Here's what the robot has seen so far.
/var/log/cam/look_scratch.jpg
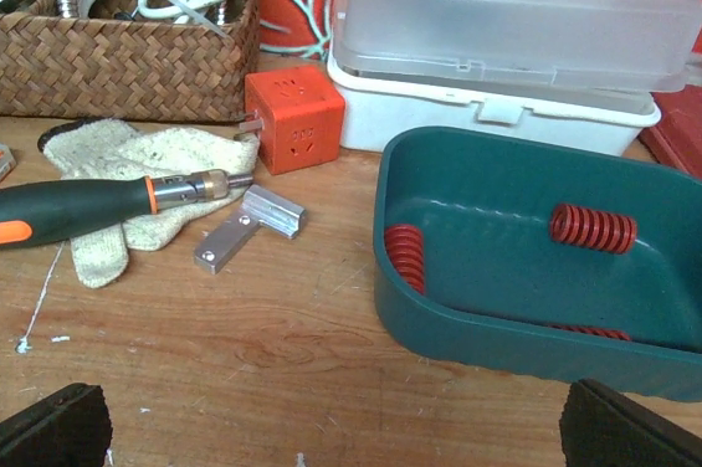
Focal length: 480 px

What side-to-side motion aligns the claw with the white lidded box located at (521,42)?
Should be 13.0 cm to the right.

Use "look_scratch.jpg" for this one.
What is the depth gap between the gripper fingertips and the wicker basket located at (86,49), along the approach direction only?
Approx. 30.2 cm.

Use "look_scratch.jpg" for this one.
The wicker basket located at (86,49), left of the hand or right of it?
left

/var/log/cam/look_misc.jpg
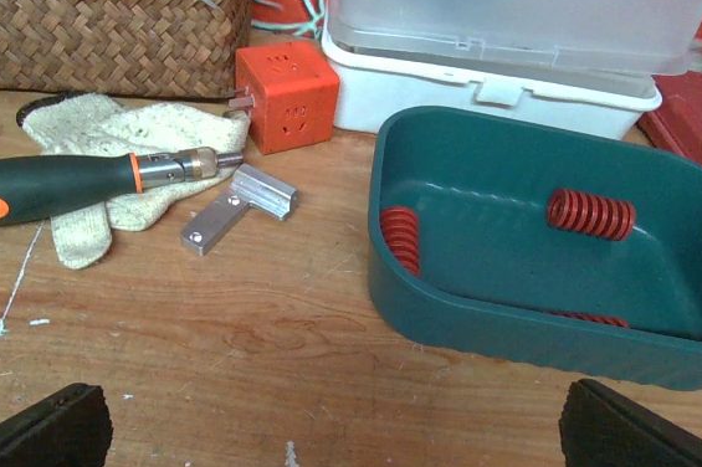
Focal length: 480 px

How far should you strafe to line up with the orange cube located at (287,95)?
3.6 cm to the left to line up with the orange cube located at (287,95).

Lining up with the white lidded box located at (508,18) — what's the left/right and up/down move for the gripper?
Move 11.6 cm to the right and 6.0 cm up.

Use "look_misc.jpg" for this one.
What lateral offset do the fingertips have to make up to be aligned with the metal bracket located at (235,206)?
Something like 6.8 cm to the left.

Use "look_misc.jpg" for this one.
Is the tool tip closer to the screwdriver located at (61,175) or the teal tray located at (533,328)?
The teal tray is the nearer one.

